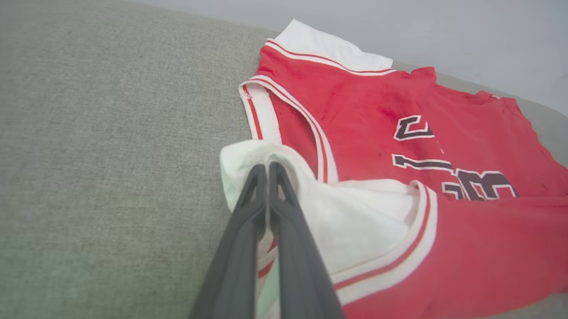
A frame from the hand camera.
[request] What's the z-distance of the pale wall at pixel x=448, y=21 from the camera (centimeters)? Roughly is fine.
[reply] 44 cm
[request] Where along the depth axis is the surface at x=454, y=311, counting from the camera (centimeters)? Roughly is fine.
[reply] 15 cm
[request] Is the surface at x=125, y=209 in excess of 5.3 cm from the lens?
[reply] yes
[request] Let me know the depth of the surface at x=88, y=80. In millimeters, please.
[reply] 168 mm
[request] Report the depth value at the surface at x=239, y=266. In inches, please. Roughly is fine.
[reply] 2 in
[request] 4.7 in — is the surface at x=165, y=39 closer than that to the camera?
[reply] no
